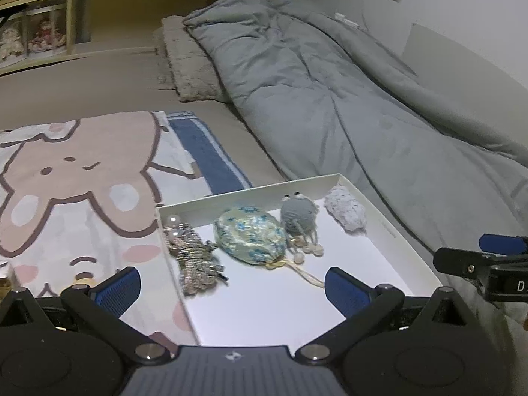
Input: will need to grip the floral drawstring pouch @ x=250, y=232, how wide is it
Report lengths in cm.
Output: 9.3 centimeters.
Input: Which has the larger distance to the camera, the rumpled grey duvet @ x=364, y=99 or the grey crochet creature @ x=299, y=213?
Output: The rumpled grey duvet.
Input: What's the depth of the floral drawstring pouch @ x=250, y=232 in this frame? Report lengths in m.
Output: 0.361 meters.
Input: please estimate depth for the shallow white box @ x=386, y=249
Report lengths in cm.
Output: 39.0 centimeters.
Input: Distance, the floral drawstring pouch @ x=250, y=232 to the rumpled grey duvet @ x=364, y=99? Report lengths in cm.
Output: 41.6 centimeters.
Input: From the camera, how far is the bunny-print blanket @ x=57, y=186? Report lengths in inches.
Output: 15.7 inches.
